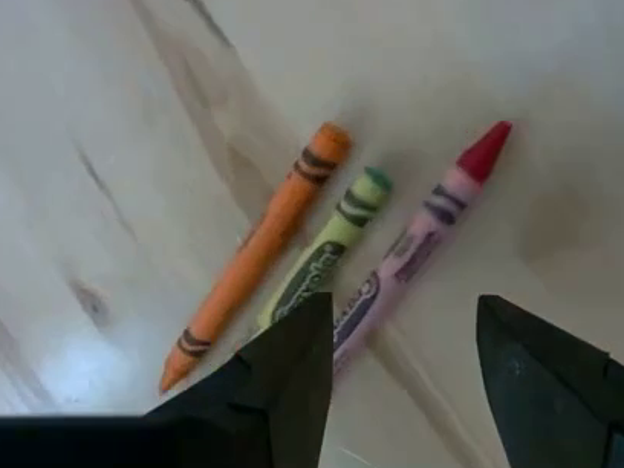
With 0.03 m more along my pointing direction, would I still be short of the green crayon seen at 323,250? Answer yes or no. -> No.
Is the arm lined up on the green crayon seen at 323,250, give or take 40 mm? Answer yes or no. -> Yes.
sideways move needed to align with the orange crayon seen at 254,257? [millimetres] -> 37 mm to the left.
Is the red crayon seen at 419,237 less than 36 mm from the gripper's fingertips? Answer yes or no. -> Yes.
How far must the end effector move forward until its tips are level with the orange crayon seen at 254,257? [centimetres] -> 1.9 cm.
